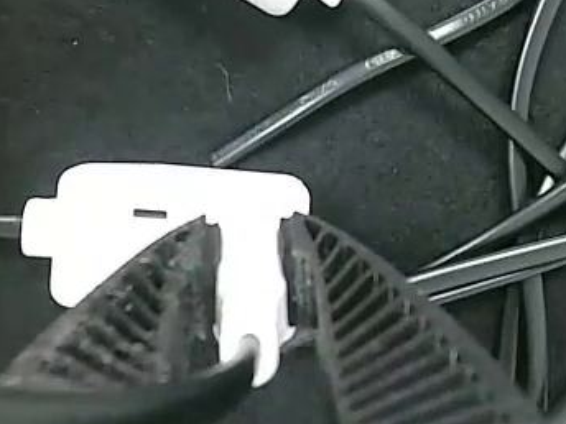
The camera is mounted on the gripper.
nearer of the white connector seen at x=165, y=216 and the spot at x=402, y=416:
the spot at x=402, y=416
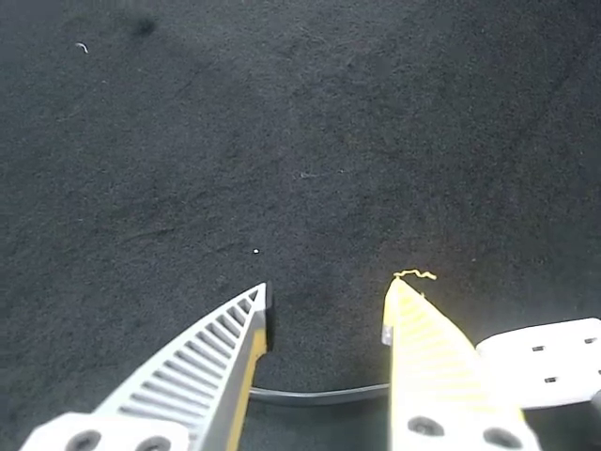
nearer of the spot at x=28, y=248 and the spot at x=160, y=115:
the spot at x=28, y=248
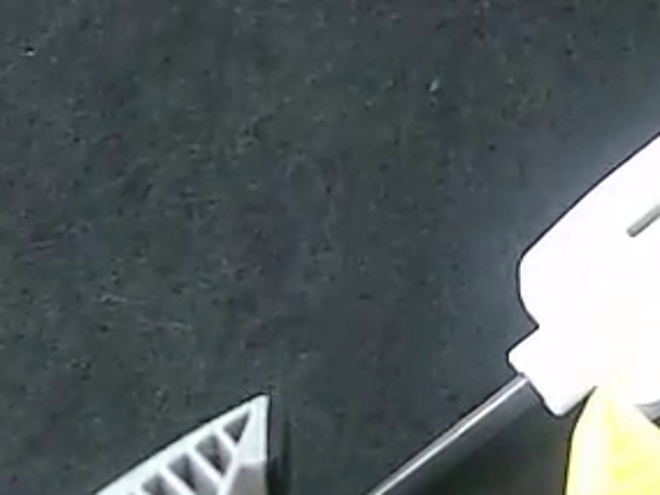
nearer of the spot at x=654, y=486 and the spot at x=568, y=87:
the spot at x=654, y=486
